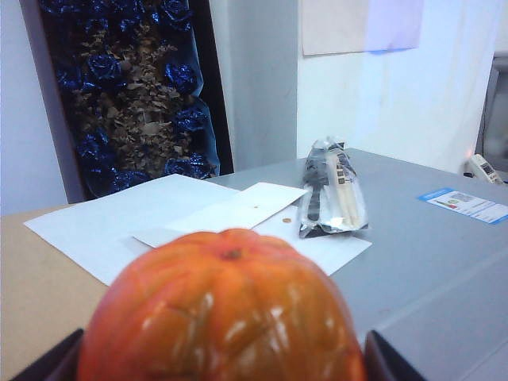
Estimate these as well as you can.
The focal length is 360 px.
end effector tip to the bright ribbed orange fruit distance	1 inch.
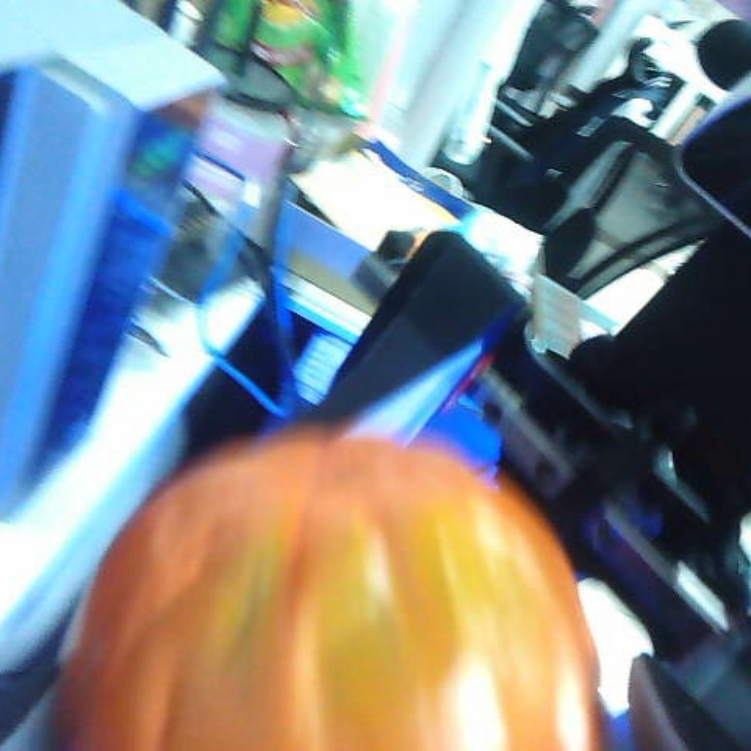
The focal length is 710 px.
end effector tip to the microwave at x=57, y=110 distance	9 inches.
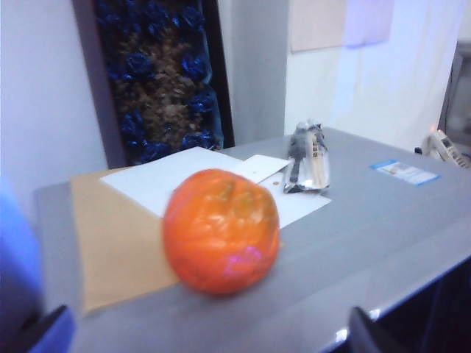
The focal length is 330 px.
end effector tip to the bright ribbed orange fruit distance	3 inches.
